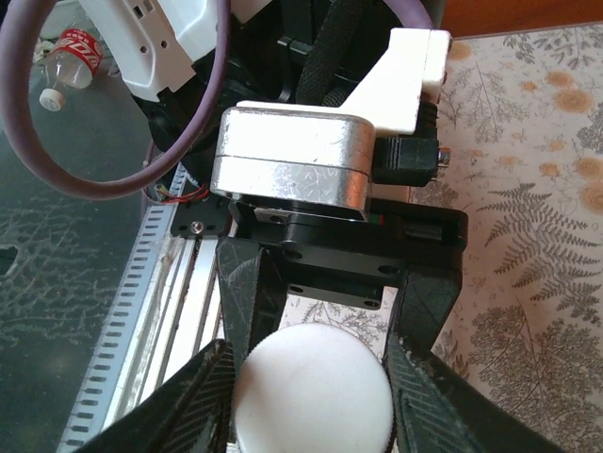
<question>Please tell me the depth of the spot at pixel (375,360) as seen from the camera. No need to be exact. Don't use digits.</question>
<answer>Nine centimetres.</answer>
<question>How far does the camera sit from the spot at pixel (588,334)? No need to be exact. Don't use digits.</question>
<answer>Thirty-one centimetres.</answer>
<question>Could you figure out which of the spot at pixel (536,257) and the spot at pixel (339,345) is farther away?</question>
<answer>The spot at pixel (536,257).</answer>
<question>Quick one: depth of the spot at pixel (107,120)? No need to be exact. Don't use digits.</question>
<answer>Fifty-eight centimetres.</answer>
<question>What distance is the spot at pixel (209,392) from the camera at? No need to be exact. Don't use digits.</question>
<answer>Eight centimetres.</answer>
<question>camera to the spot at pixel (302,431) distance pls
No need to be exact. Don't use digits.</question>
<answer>Eight centimetres.</answer>
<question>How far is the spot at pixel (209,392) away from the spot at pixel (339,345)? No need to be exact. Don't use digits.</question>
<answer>Three centimetres.</answer>
